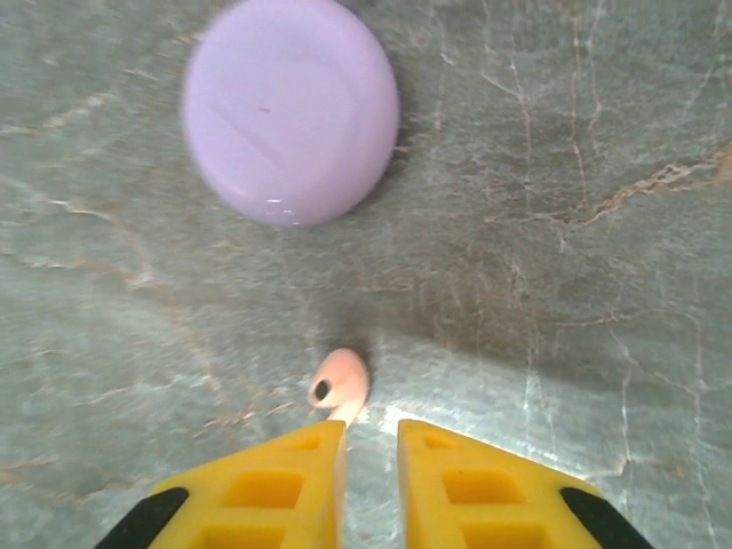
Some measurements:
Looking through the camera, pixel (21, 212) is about 14.7 centimetres away.
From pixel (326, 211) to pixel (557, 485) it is 6.7 centimetres.
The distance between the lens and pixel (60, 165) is 13.8 centimetres.
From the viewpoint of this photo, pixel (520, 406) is 11.1 centimetres away.
